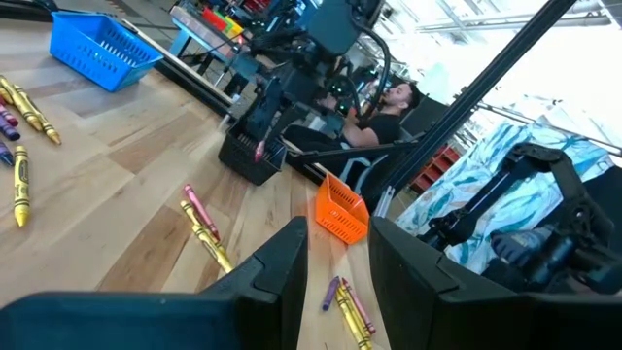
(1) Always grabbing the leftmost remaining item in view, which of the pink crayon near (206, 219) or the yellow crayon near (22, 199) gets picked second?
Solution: The pink crayon
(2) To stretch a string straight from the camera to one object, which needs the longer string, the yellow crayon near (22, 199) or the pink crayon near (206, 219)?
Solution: The pink crayon
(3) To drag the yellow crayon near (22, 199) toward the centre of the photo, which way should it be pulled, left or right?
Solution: Right
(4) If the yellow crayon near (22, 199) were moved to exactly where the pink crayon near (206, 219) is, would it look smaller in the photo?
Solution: Yes
